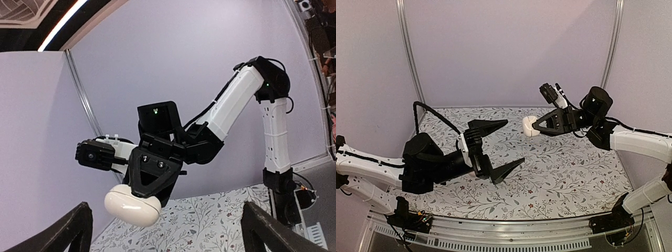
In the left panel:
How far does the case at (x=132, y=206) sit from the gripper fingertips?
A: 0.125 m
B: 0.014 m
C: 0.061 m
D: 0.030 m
C
